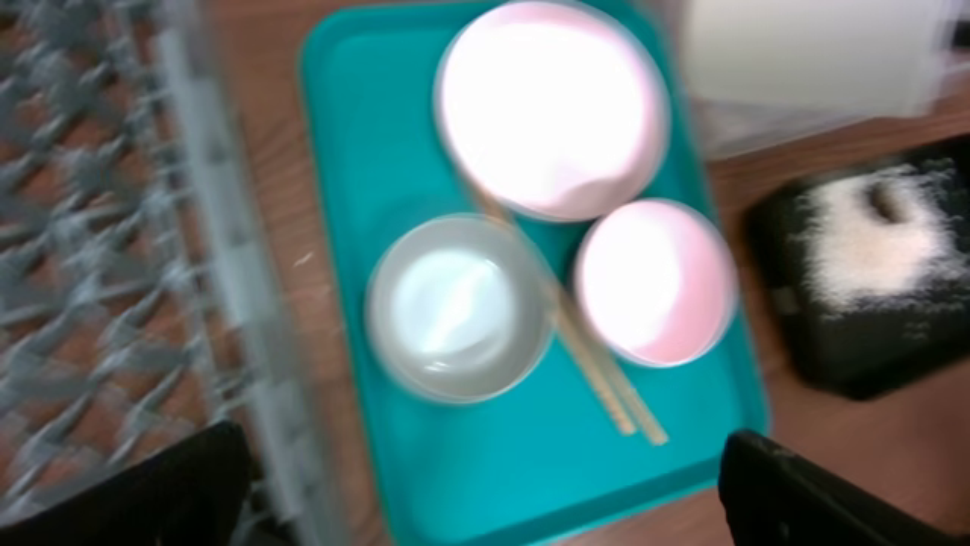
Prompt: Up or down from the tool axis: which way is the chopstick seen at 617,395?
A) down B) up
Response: A)

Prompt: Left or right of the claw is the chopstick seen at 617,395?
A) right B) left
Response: A)

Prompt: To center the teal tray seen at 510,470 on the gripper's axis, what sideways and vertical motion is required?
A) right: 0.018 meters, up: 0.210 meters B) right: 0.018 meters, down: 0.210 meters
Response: B)

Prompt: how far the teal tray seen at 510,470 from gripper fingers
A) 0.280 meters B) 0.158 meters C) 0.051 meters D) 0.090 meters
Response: A)

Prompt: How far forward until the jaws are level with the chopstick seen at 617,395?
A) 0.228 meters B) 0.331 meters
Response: A)

